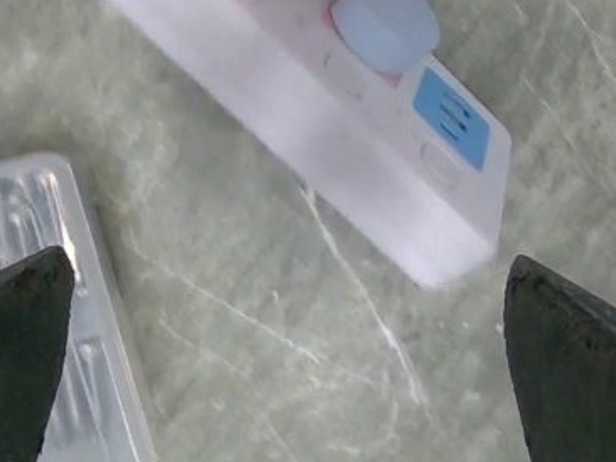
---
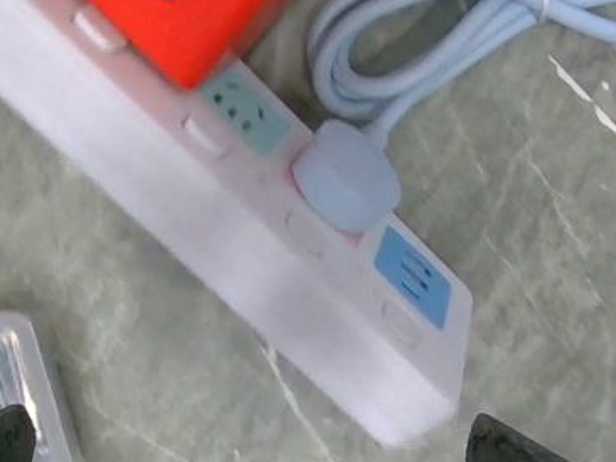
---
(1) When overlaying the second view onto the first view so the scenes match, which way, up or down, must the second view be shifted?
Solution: up
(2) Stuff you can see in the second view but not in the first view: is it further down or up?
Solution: up
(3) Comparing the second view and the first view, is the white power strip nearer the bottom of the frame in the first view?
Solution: no
